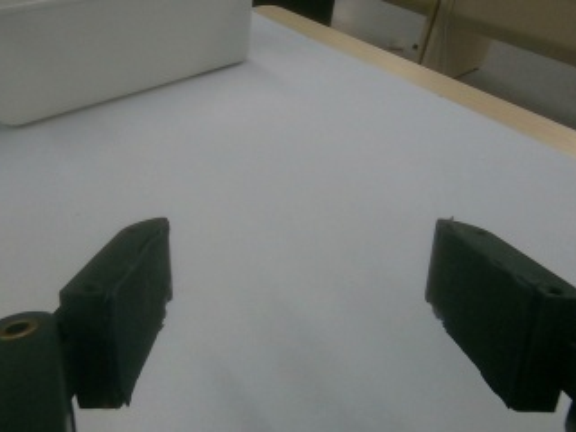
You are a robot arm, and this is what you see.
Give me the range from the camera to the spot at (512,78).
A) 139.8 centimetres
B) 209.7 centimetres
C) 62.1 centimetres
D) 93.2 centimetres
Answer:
B)
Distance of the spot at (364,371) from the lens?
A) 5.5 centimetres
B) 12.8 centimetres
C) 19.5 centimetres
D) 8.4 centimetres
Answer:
C)
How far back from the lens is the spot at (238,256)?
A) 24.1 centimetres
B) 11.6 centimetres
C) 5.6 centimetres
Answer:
A)
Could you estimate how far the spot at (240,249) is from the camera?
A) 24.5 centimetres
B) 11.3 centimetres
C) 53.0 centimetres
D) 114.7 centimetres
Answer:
A)
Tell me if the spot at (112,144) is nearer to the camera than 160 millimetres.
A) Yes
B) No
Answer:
B)
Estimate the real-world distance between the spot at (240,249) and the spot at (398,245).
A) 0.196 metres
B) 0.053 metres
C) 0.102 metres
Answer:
C)
